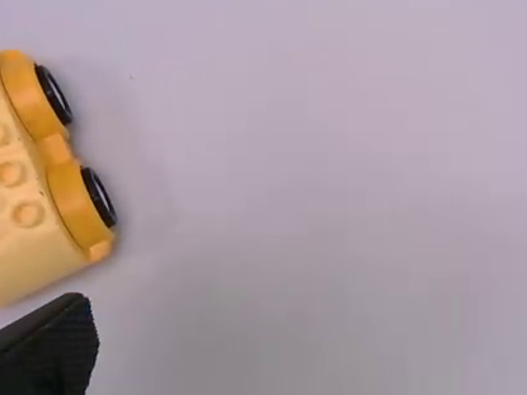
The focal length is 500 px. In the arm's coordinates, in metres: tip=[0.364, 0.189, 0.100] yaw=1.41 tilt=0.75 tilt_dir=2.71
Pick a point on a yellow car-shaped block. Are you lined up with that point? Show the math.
Yellow car-shaped block: at (24, 216)
Spot straight below the gripper: (259, 292)
Error right in the picture ≈ -0.088 m
Error up in the picture ≈ 0.028 m
Picture right, in the arm's axes = (cos(yaw), sin(yaw)) = (cos(1.41), sin(1.41)) = (0.160, 0.987)
Picture up, in the arm's axes = (-sin(yaw), cos(yaw)) = (-0.987, 0.160)
Move = error right · picture right + error up · picture up = -0.088 · (0.160, 0.987) + 0.028 · (-0.987, 0.160) = (-0.042, -0.082) m
Target = tip + move = (0.364, 0.189) + (-0.042, -0.082) = (0.322, 0.107) m
Distance to move = √((-0.042)² + (-0.082)²) = 0.092 m
Lined up (within 0.02 m)? 0.092 ≥ 0.02, so no
